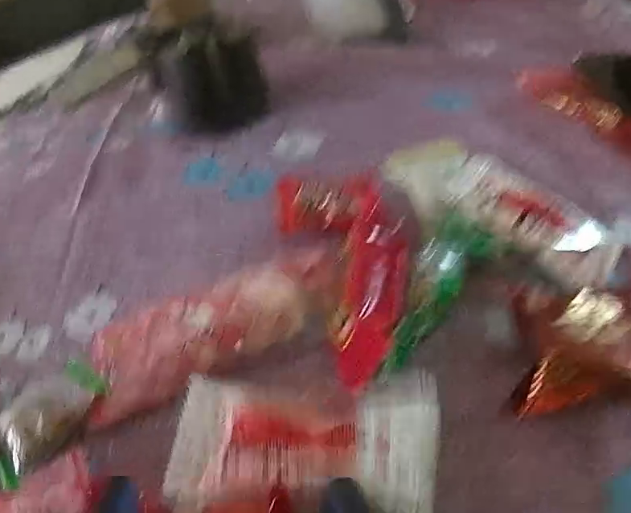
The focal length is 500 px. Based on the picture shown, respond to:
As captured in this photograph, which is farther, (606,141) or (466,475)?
(606,141)

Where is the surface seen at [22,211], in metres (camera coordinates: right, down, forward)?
(-0.179, -0.035, 0.271)

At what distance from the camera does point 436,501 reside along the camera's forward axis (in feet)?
0.390

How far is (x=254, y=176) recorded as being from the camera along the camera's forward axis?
23.9 cm

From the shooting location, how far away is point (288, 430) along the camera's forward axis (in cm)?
13.1

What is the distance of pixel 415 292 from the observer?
0.501ft

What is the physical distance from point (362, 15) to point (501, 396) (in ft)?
0.999

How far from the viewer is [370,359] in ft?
0.454

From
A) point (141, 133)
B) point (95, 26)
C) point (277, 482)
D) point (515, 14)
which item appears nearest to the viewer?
point (277, 482)

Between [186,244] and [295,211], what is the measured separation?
53 millimetres

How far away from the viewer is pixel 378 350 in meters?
0.137

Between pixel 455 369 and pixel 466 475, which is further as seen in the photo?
pixel 455 369

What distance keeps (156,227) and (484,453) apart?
173mm

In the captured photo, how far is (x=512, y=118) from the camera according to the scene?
239 millimetres

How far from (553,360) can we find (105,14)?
5.011 feet

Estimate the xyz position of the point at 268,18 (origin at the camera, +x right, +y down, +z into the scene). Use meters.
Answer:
(-0.031, -0.210, 0.397)

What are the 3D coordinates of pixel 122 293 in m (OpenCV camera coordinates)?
(-0.082, 0.014, 0.199)

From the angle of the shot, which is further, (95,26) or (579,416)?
(95,26)

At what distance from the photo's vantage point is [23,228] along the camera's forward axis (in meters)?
0.257

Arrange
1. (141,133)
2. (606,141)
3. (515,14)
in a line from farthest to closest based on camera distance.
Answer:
1. (515,14)
2. (141,133)
3. (606,141)

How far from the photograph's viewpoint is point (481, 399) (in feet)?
0.455

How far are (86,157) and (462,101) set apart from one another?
234mm

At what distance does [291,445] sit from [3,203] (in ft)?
0.905
